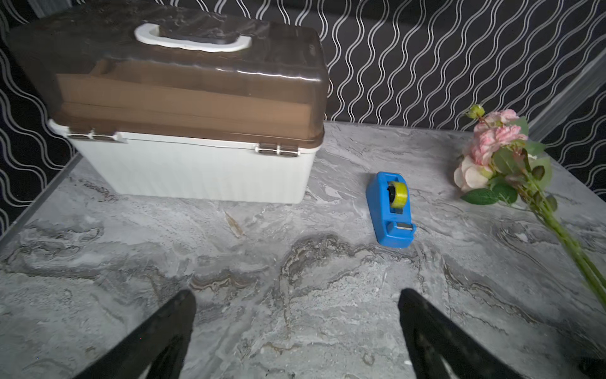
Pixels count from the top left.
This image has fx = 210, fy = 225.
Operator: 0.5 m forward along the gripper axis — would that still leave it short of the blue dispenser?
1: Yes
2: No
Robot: 2
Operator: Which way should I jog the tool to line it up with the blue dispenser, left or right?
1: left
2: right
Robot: 2
